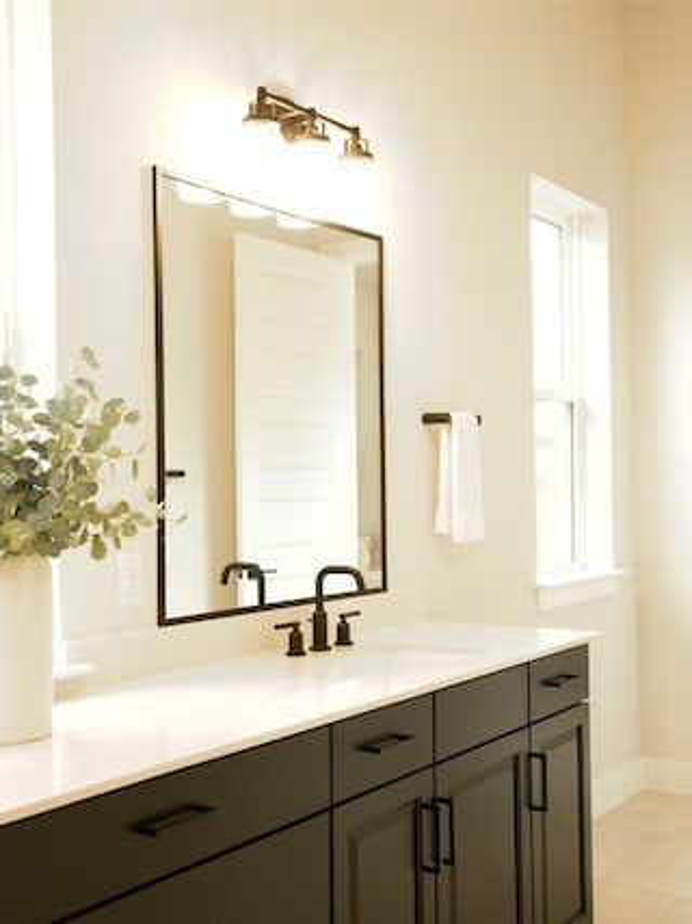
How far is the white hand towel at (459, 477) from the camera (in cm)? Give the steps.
Endpoints: (459, 412), (459, 543)
Physical span ≈ 38.2 cm
Span in pixels = 543 - 412 = 131 px
Focal length ≈ 1100 px
Distance = focal length × physical span / span in pixels = 1100 × 38.2 / 131 = 320.8 cm
